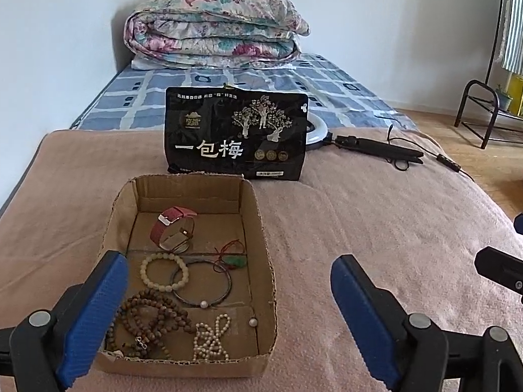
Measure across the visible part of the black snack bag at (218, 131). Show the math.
Physical size ≈ 23.7 cm
Endpoints: (164, 127), (306, 138)
Size in the image = √((306 − 164)² + (138 − 127)²) = 142 px
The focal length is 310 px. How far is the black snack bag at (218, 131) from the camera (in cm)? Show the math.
Distance = focal length × physical size ÷ size in the image = 310 × 23.7 ÷ 142 = 51.7 cm
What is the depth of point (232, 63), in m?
1.206
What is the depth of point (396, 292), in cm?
33.4
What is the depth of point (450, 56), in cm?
167.8
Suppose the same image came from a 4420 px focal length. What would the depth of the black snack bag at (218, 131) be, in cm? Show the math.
Distance = focal length × physical size ÷ size in the image = 4420 × 23.7 ÷ 142 = 737.7 cm
